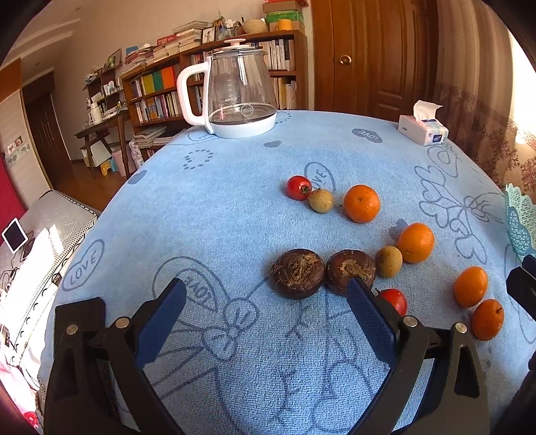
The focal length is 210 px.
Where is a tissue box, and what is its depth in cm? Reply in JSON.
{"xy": [427, 132], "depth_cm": 32.5}
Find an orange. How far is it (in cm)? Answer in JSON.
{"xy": [361, 201], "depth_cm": 18.8}
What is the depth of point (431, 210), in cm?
20.7
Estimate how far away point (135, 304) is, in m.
0.142
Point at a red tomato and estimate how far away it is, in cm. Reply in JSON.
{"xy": [298, 186], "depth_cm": 22.5}
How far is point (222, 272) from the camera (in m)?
0.171
